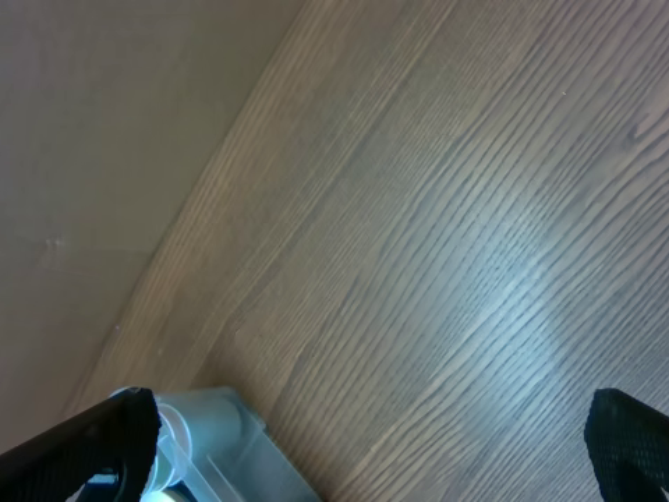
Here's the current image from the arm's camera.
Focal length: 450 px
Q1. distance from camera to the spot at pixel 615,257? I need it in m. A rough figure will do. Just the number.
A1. 0.35

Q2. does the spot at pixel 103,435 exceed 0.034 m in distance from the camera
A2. Yes

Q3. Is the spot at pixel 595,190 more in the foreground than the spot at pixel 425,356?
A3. Yes

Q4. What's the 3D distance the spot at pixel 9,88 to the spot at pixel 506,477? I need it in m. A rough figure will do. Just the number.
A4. 0.53

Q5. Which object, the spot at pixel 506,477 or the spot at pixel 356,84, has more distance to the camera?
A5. spot at pixel 356,84

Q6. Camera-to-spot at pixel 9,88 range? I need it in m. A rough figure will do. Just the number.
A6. 0.39

